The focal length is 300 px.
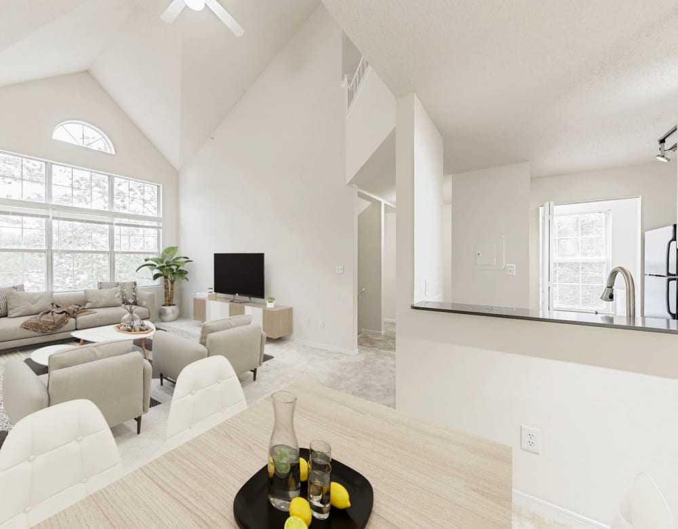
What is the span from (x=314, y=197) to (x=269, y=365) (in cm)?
243

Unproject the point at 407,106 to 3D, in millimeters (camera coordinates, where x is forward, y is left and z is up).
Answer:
(1923, -435, 1000)

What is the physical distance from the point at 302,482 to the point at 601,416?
1496mm

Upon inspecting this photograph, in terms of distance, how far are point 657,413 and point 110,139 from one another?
7.91 metres

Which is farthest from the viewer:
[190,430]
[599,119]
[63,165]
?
[63,165]

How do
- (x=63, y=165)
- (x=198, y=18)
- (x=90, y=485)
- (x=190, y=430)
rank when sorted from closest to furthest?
(x=90, y=485)
(x=190, y=430)
(x=198, y=18)
(x=63, y=165)

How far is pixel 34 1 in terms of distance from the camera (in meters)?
3.06

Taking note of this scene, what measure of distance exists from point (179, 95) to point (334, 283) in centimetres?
422

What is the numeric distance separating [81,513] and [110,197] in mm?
6727

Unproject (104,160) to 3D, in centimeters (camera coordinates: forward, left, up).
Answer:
(572, 440, 196)

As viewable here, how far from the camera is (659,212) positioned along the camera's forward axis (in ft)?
10.6

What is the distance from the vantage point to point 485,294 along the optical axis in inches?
138

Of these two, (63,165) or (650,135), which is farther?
(63,165)

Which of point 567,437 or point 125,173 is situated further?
point 125,173

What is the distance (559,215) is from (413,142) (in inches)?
127

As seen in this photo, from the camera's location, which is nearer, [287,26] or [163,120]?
[287,26]

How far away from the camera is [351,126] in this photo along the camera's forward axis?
12.9ft

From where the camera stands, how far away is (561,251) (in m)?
4.03

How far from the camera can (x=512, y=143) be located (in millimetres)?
2672

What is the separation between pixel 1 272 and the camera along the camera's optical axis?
15.5 feet

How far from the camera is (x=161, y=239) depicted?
665 cm

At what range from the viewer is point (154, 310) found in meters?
5.96

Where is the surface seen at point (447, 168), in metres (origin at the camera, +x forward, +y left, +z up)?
(3.43, -1.23, 1.08)
